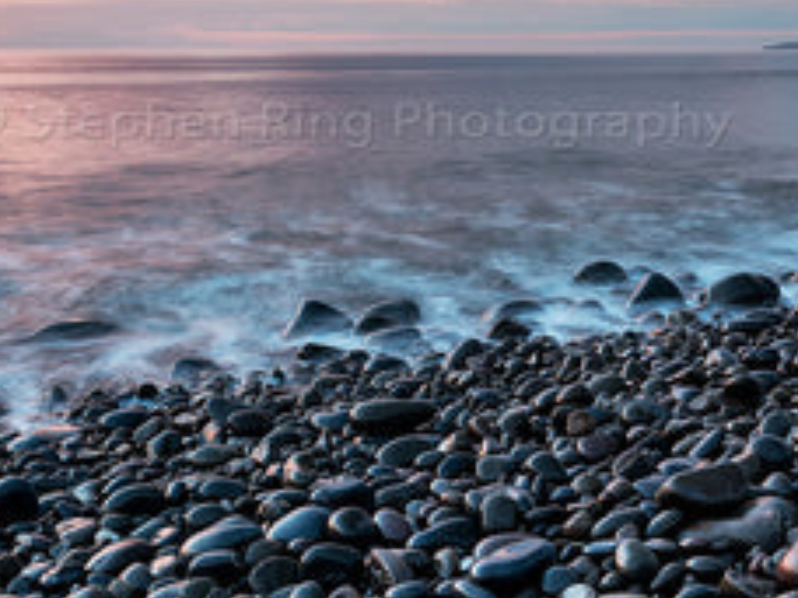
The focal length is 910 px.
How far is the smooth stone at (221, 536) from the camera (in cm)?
389.8
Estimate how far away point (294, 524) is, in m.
3.953
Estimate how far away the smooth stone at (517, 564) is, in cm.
345.3
